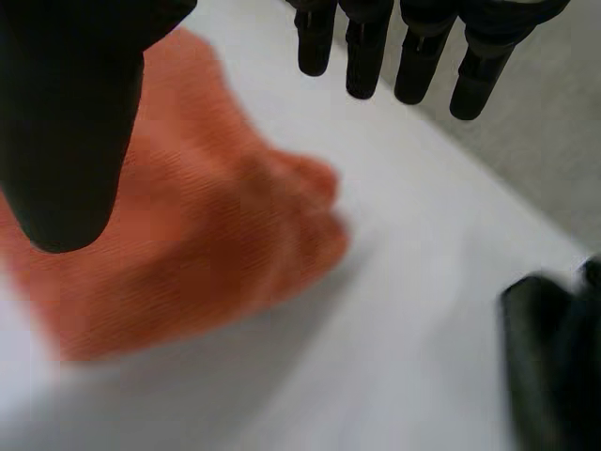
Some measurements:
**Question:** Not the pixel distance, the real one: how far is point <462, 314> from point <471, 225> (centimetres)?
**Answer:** About 14.9 cm apart.

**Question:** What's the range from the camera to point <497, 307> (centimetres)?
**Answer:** Depth: 34.2 cm.

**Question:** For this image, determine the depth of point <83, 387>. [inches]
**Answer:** Roughly 6.8 in.

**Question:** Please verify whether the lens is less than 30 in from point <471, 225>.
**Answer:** Yes.

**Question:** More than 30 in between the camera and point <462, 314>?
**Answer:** No.

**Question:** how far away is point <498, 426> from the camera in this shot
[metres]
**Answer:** About 0.259 m.

